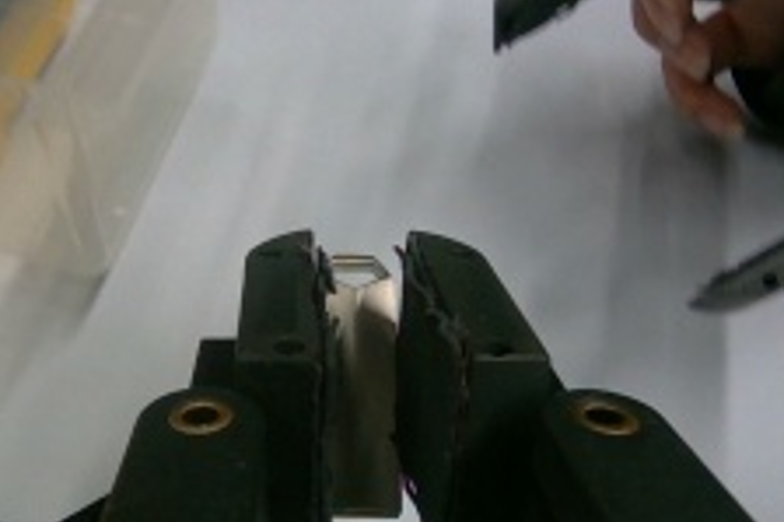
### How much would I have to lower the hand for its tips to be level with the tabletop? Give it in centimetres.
11.9 centimetres

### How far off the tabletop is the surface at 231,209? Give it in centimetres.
0.0 centimetres

